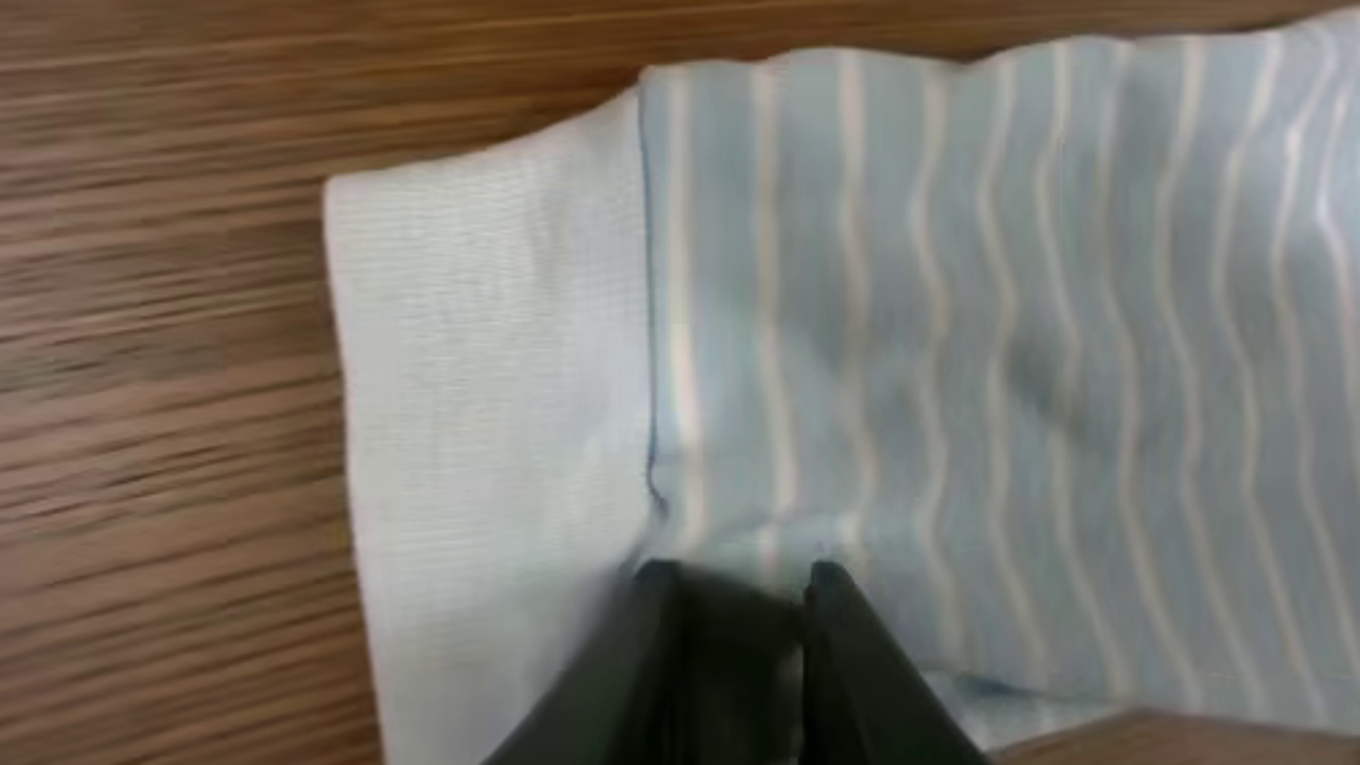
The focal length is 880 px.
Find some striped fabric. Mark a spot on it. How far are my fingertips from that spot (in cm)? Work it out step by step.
Where the fingertips would meet: at (739, 605), depth ≈ 9.5 cm
Striped fabric: at (1134, 309), depth ≈ 11.6 cm
Forward = object depth - fingertip depth = 11.6 - 9.5 = 2.1 cm
Right of the fingertips ≈ 5.2 cm
Down from the fingertips ≈ -3.2 cm
Straight-line distance = √(forward² + right² + down²) = √(2.1² + 5.2² + (-3.2)²) = 6.5 cm
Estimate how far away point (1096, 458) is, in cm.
11.3
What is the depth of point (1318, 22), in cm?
12.5
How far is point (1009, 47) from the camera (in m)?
0.113
